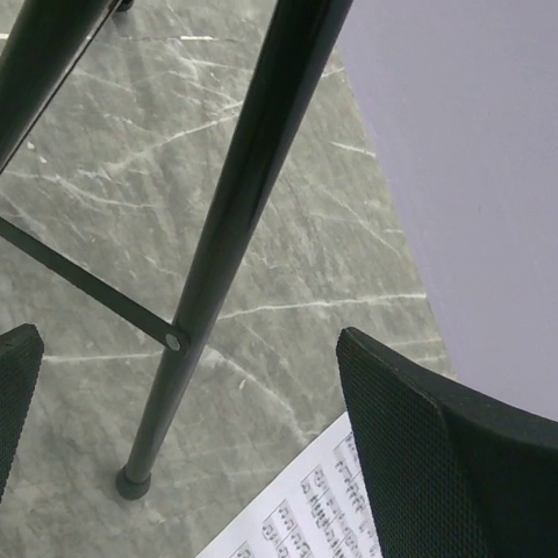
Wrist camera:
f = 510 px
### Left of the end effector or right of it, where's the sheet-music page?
Right.

